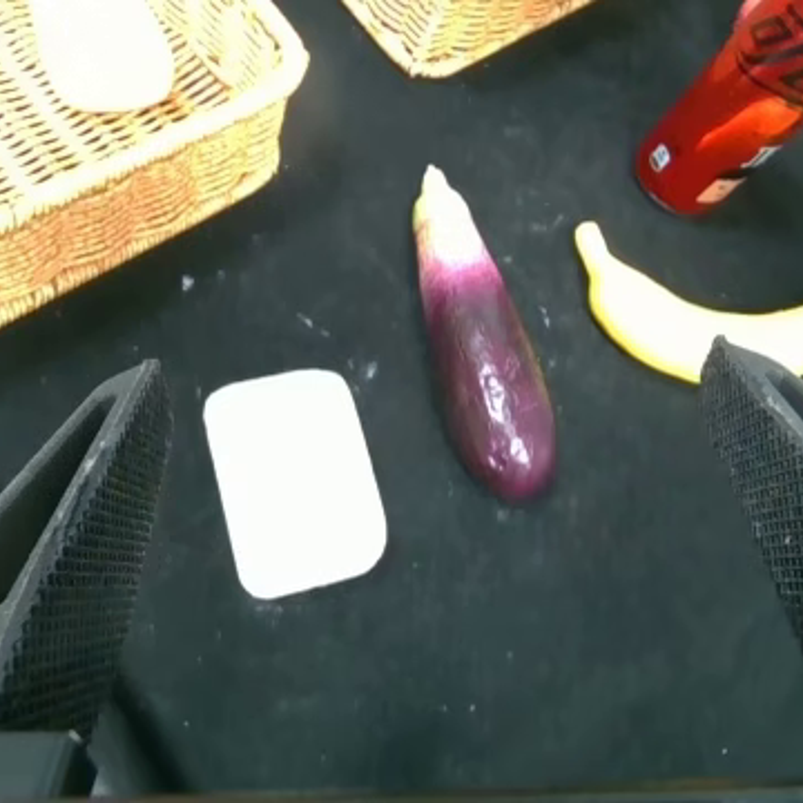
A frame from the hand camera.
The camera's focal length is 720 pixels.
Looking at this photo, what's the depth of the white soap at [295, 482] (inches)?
About 11.1 in.

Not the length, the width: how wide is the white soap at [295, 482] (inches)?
I'd put it at 2.4 in.

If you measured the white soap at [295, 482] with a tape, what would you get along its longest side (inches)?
3.4 in.

